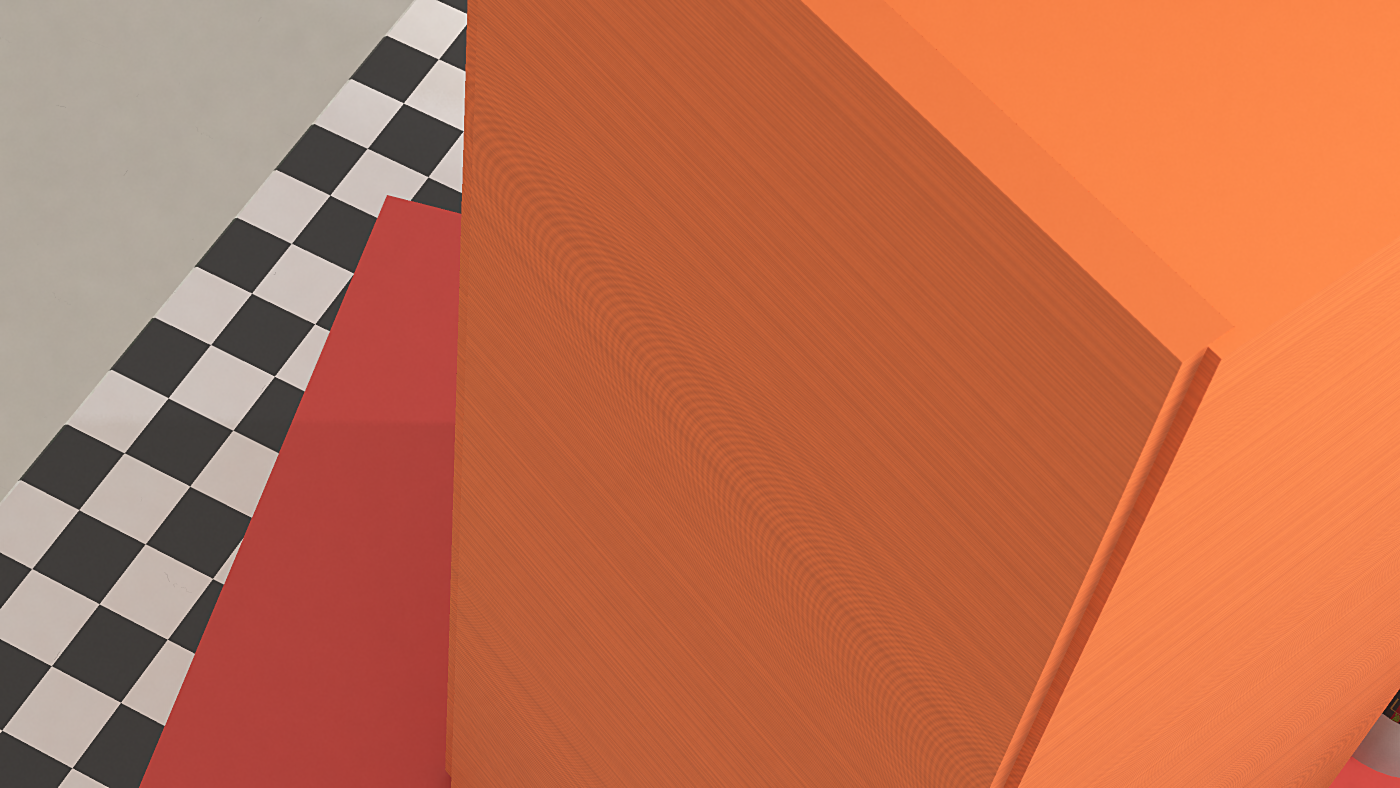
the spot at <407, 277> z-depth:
1134 mm
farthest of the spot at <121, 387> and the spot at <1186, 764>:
the spot at <121, 387>
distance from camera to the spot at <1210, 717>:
702 mm
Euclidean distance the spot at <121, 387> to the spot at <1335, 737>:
538 mm
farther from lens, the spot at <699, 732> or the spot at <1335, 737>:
the spot at <1335, 737>
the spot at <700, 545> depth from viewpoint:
657 mm
